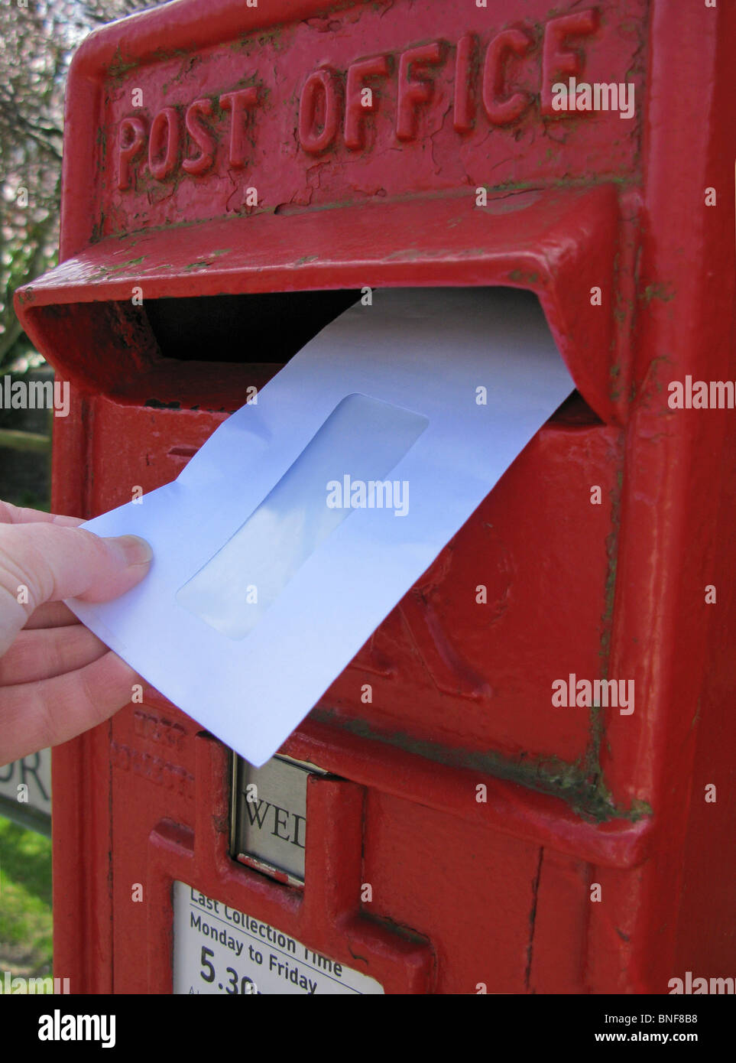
how about the white envelope, is it farther than 30 inches from the camera
A. No
B. Yes
A
Give me the range from the camera to point [543, 46].
A. 13.1 inches
B. 21.9 inches
C. 36.6 inches
D. 7.9 inches
A
How far from the camera would you say point [339, 113] is?
A. 15.1 inches
B. 30.6 inches
A
From where the camera is, is point [423, 650] the more distant one compared to point [711, 221]?
A. Yes
B. No
A
